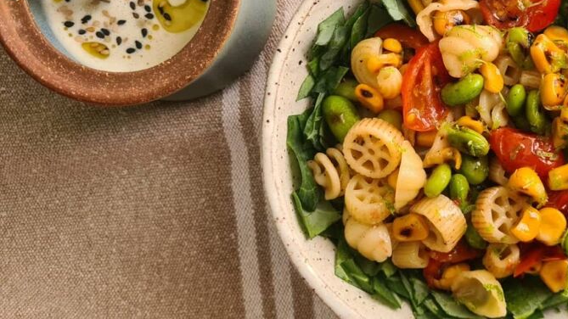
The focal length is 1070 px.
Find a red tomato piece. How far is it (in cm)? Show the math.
Pixel: (424, 90)
Opposite edges: (421, 131), (429, 44)
Size in the image = sqrt((429 - 421)^2 + (131 - 44)^2) = 87 px
Physical size: about 3.4 cm
Depth = focal length * physical size / size in the image = 1070 * 3.4 / 87 = 41.8 cm
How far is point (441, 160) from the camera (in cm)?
42.1
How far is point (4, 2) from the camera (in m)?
0.44
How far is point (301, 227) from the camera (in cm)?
42.9
